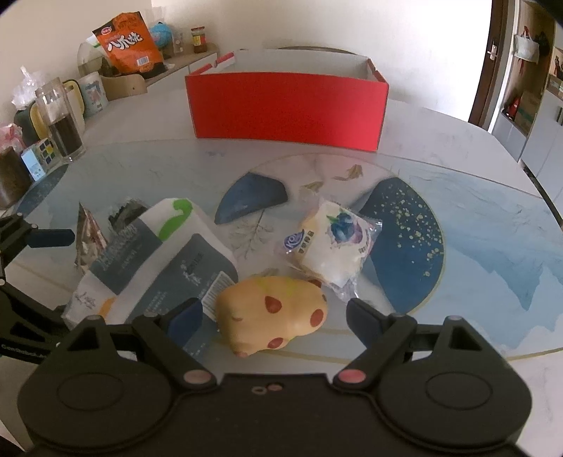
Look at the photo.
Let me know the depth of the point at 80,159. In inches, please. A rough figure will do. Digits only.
15
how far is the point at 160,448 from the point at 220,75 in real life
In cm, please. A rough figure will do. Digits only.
37
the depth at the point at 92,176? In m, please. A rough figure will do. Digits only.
0.34
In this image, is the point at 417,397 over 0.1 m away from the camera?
No.
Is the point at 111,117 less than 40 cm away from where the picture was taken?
No.
